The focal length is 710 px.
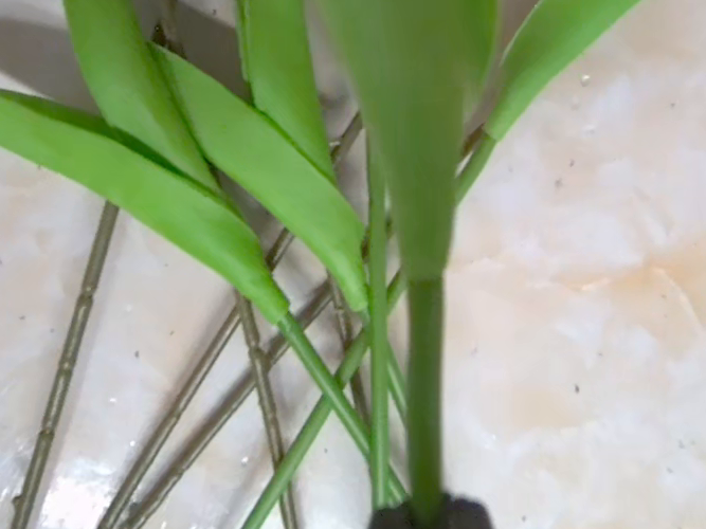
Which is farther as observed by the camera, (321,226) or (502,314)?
(502,314)

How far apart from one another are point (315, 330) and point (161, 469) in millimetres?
57

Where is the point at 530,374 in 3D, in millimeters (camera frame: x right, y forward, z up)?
(57, 229, -31)

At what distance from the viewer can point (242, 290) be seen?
7.72 inches

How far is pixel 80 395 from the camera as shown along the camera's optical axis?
0.220 m

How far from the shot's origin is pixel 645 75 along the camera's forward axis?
217mm

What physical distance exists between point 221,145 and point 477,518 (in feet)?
0.387

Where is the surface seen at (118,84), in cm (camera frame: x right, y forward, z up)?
(-5.6, 17.7, 4.2)

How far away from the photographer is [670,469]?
0.781ft

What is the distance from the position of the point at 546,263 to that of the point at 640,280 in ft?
0.107

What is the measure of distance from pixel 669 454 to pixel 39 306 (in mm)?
198

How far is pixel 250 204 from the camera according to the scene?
21.3cm

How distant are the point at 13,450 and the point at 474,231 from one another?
0.471ft

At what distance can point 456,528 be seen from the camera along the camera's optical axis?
9.0 centimetres

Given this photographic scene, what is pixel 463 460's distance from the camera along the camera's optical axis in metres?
0.232

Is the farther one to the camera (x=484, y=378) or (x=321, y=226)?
(x=484, y=378)

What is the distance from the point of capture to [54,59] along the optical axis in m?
0.204

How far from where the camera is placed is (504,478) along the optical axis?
0.768ft

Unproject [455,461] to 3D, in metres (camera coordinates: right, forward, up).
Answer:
(0.034, 0.232, -0.055)

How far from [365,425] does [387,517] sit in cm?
12.7

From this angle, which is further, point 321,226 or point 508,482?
point 508,482
